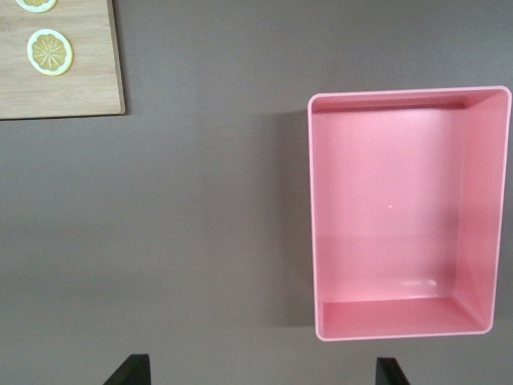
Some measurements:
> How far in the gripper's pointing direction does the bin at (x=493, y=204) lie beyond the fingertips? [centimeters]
33.7 centimeters.
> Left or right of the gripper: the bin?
Right.
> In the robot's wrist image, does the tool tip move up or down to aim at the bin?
Up.
